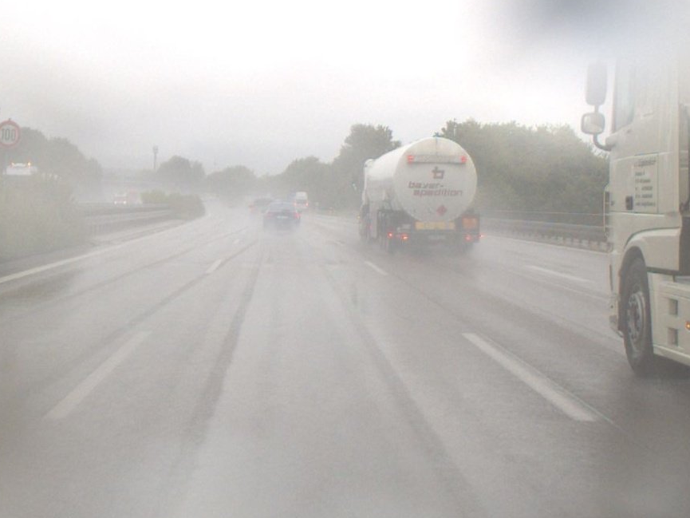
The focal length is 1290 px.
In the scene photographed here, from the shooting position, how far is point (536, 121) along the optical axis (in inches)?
1410

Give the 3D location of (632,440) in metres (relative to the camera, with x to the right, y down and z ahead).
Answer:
(1.86, 1.11, 8.41)

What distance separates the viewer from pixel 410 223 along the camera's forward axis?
36.0m

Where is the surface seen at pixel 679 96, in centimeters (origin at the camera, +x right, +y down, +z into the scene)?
(276, -128, 1066)

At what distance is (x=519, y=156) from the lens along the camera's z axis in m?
35.8

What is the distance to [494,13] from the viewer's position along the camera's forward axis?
583 inches

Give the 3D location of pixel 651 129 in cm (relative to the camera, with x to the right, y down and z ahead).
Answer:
(273, -110, 1152)

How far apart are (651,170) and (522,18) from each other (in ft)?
13.0

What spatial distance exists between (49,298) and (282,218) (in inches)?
949

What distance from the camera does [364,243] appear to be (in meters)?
36.1

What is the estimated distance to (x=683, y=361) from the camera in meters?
10.5

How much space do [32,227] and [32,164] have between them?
167 centimetres

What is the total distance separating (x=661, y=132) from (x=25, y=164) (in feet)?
88.8

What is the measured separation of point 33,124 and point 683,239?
27770mm

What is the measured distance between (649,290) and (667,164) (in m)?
1.20

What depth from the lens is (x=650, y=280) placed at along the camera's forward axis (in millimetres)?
11477

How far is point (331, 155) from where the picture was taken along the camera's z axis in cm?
3601

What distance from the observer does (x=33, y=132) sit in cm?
3545
